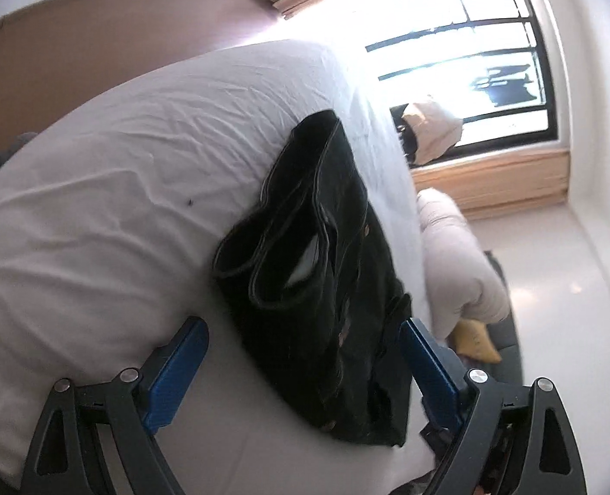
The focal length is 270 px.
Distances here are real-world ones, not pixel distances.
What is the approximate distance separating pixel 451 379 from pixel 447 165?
3.252 m

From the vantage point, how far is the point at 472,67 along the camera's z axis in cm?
171.2

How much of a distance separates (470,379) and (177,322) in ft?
0.377

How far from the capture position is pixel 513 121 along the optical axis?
198.7 centimetres

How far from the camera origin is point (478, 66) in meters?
1.683

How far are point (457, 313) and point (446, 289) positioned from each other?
0.127 meters

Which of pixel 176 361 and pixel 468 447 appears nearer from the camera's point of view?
pixel 468 447

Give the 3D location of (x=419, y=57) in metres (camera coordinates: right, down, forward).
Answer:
(1.040, -1.743, 1.816)

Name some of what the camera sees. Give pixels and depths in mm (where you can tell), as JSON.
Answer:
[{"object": "white bed sheet", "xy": [108, 212]}, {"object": "rolled white duvet", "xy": [458, 263], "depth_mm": 1140}, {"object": "barred window", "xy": [484, 69]}]

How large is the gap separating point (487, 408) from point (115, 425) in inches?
3.82

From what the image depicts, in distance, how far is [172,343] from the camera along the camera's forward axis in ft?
0.281

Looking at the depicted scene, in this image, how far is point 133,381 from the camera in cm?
6.1

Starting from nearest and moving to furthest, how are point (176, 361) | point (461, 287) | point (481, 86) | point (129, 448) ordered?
point (129, 448) → point (176, 361) → point (461, 287) → point (481, 86)

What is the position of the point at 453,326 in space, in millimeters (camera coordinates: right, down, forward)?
(698, 370, 1077)

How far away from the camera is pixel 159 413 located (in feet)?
0.197

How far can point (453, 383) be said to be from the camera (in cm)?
6.4

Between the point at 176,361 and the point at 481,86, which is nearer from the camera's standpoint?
the point at 176,361

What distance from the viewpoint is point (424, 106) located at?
175.9 centimetres
